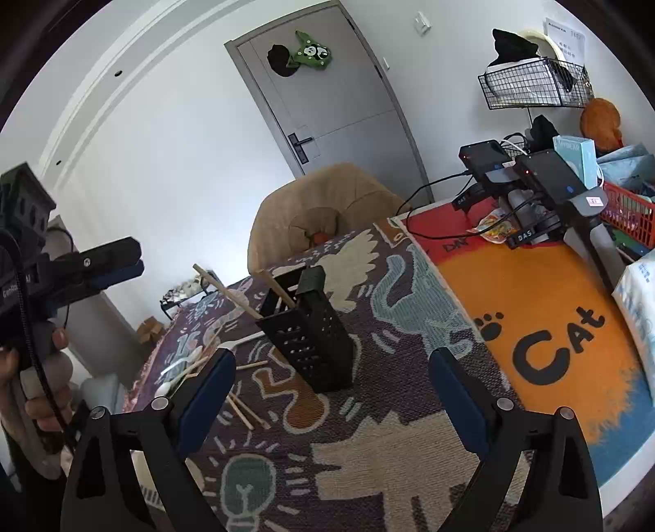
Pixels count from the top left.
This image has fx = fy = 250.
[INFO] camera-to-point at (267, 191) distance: 1.72 m
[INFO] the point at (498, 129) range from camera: 0.60 m
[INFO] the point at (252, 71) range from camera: 1.22 m
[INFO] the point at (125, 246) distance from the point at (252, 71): 1.85 m
